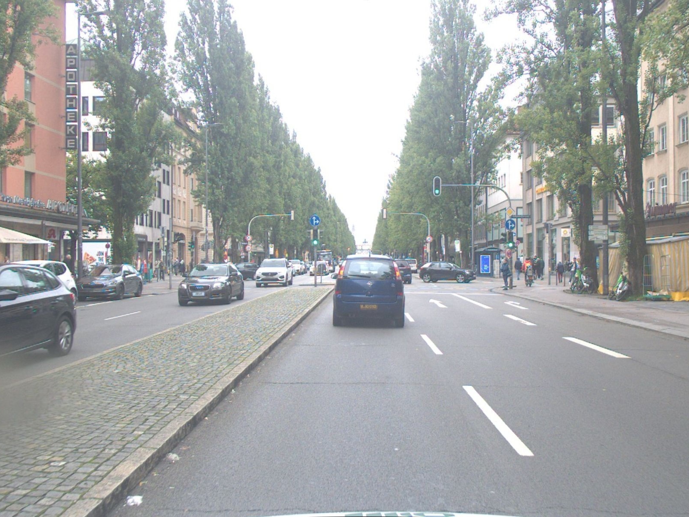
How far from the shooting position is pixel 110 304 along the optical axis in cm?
2623

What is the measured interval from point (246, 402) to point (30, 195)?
136 feet

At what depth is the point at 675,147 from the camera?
38.6 meters

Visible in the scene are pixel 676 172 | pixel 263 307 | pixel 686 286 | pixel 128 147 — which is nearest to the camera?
pixel 263 307

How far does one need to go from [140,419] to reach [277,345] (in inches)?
233

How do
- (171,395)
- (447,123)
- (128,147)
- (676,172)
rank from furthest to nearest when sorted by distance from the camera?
(447,123)
(128,147)
(676,172)
(171,395)

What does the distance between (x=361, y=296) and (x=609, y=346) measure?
5.27 metres

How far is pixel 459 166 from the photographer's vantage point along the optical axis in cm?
6981

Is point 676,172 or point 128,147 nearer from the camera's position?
point 676,172

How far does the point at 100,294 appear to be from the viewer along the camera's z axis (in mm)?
28749

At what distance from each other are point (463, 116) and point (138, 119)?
3891cm

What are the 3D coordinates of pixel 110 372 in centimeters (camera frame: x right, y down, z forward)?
(-287, 133, 858)

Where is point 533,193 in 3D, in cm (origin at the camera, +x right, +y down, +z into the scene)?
(1974, -647, 7196)

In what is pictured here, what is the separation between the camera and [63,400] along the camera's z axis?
689 centimetres

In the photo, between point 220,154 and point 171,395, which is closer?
point 171,395

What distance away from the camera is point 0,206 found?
3677 centimetres

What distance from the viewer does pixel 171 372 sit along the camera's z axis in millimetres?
8561

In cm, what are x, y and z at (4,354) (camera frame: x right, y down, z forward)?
(-451, 121, 934)

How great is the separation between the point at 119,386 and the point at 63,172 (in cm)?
4391

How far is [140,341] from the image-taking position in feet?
39.7

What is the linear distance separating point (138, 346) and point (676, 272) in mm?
21159

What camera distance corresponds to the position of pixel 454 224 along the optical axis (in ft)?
245

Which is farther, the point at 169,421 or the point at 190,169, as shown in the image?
the point at 190,169
